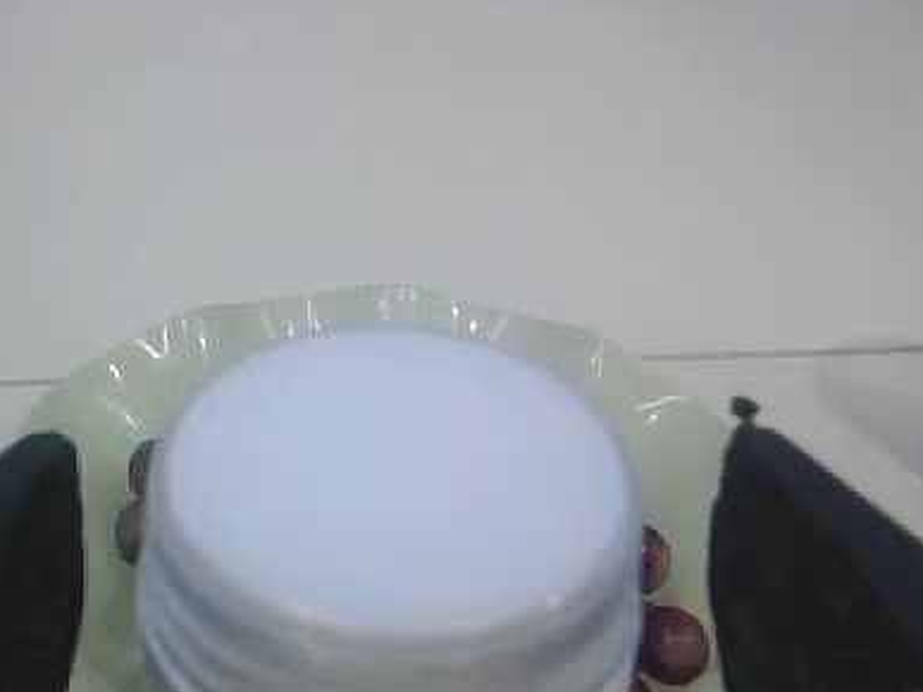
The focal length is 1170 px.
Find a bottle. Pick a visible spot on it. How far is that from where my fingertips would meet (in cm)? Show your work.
Where the fingertips would meet: at (398, 514), depth ≈ 12.0 cm
Bottle: at (387, 588), depth ≈ 8.2 cm
Forward = object depth - fingertip depth = 8.2 - 12.0 = -3.8 cm
Right of the fingertips ≈ -0.1 cm
Down from the fingertips ≈ -0.5 cm
Distance = √(forward² + right² + down²) = √((-3.8)² + (-0.1)² + (-0.5)²) = 3.8 cm
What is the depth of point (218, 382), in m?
0.102
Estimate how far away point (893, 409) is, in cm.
45.9
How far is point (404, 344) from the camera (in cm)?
10.9
